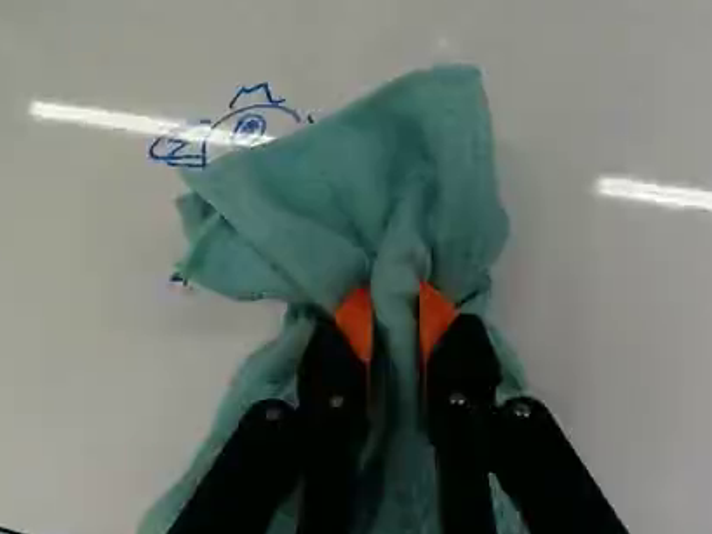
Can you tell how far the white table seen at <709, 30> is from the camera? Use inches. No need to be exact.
8 in
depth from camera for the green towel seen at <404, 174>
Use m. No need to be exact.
0.18 m
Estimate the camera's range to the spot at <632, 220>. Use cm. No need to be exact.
20 cm
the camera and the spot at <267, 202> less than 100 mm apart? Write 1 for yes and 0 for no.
0
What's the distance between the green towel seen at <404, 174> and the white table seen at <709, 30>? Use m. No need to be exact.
0.21 m
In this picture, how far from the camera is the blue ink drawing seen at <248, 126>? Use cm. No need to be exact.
24 cm
